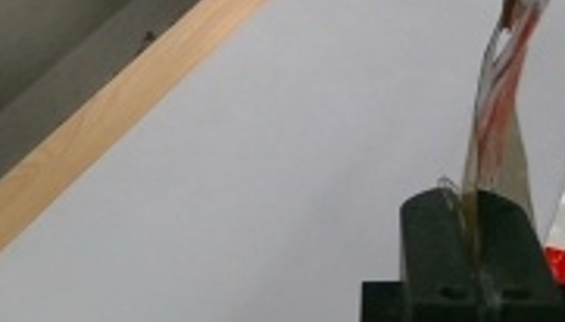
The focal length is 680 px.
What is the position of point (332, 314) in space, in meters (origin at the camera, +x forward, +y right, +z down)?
(0.353, 0.027, 0.081)

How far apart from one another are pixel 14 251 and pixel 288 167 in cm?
18.5

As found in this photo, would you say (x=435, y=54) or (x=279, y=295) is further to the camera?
(x=435, y=54)

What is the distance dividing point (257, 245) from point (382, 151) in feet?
0.314

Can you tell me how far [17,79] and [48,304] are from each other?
144.5 cm

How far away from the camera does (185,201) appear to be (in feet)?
1.449

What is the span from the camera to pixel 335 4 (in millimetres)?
530

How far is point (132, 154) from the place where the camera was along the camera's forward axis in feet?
1.594

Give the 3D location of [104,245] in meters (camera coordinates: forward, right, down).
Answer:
(0.438, -0.108, 0.053)

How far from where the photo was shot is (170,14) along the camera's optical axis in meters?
1.750

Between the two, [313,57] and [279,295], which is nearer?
[279,295]

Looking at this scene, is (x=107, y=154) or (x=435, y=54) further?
(x=107, y=154)

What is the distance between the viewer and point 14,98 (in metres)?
1.702

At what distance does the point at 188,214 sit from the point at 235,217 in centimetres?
3.3

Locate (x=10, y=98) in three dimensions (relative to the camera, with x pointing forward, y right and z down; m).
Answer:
(1.705, -0.625, -0.142)

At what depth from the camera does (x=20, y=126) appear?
1.622 metres

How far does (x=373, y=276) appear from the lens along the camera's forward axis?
359 mm

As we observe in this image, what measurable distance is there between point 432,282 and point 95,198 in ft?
1.347

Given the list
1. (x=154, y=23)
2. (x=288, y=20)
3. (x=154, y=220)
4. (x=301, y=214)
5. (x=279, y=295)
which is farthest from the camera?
(x=154, y=23)

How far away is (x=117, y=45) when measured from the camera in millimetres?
1721

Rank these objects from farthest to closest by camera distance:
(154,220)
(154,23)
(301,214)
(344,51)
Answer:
(154,23) → (344,51) → (154,220) → (301,214)

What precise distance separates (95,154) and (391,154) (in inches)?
9.16

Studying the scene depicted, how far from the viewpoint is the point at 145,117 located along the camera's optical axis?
1.671 ft
